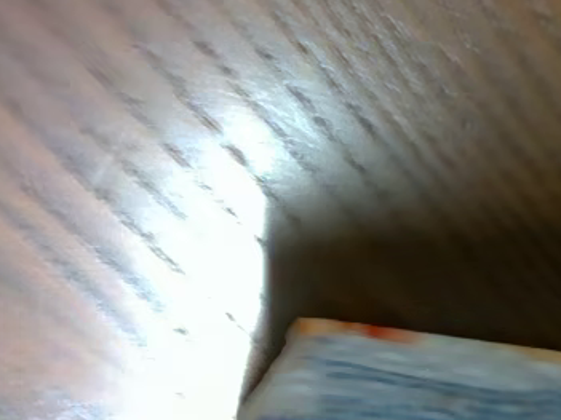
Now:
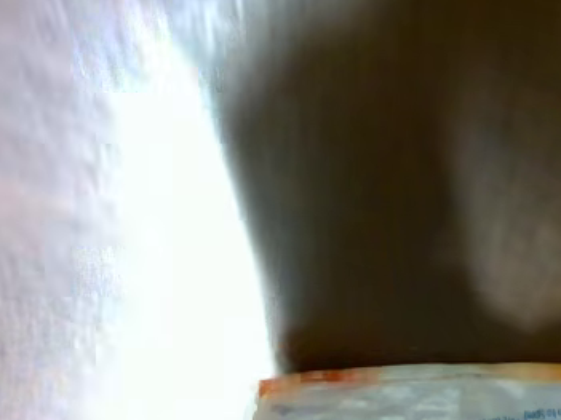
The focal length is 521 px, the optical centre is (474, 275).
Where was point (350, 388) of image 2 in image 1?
moved
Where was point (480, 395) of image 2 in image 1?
moved
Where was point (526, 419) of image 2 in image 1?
moved
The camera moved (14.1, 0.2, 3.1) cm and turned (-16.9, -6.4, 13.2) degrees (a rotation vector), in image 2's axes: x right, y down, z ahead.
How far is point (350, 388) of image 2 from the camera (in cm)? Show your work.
Match in image 1: it moved, so can't triangulate
Estimated depth ~ 7.5 cm
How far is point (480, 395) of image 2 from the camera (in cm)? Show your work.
Match in image 1: it moved, so can't triangulate
Estimated depth ~ 7.3 cm
